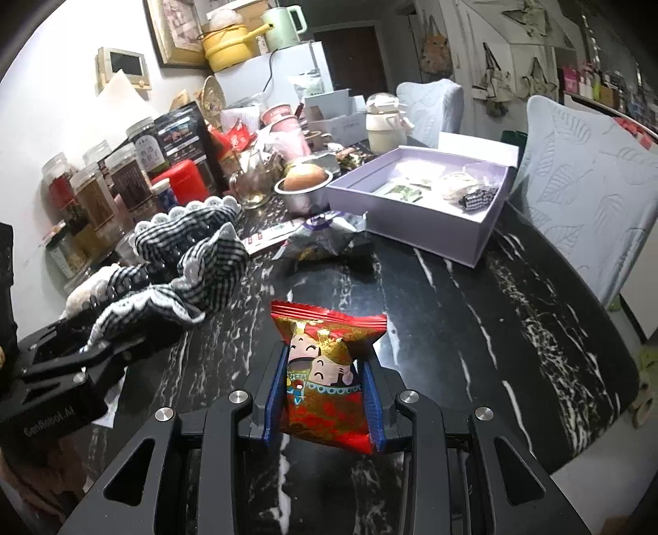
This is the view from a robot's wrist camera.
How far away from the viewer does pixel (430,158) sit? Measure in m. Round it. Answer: Around 0.40 meters
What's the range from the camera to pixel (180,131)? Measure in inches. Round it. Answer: Around 16 inches
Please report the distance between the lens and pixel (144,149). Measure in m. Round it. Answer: Around 0.32 meters
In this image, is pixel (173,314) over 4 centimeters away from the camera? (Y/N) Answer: Y
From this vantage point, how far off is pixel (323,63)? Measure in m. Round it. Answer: Around 0.82 meters
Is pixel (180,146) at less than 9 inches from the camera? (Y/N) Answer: N
